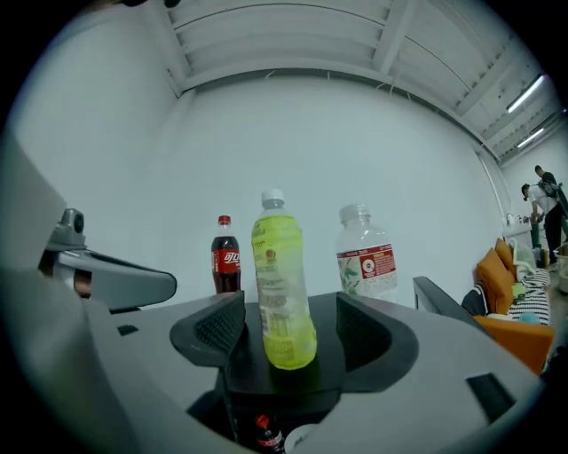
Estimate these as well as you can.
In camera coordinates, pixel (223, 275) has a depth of 24.7 cm.
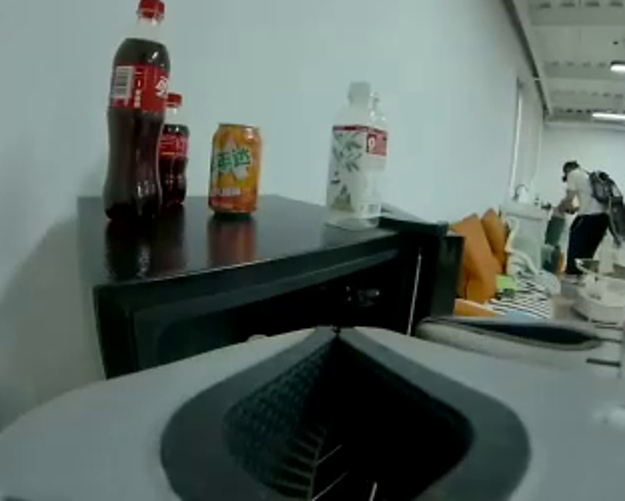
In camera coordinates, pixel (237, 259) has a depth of 23.5 cm.
